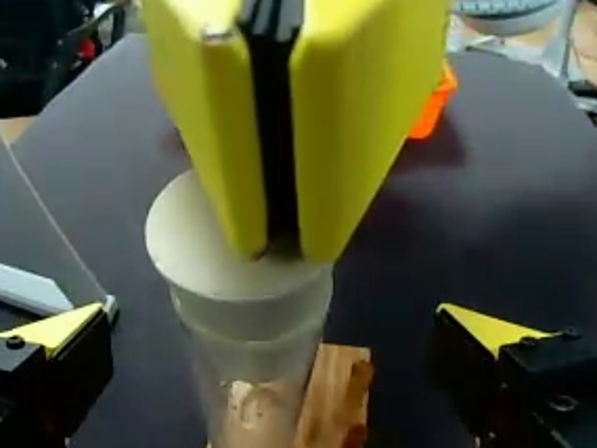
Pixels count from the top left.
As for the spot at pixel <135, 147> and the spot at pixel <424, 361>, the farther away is the spot at pixel <135, 147>.
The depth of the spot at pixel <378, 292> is 310 mm.
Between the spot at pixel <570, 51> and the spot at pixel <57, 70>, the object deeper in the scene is the spot at pixel <570, 51>.
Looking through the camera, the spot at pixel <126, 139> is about 433 mm away.
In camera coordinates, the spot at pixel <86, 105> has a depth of 482 mm.
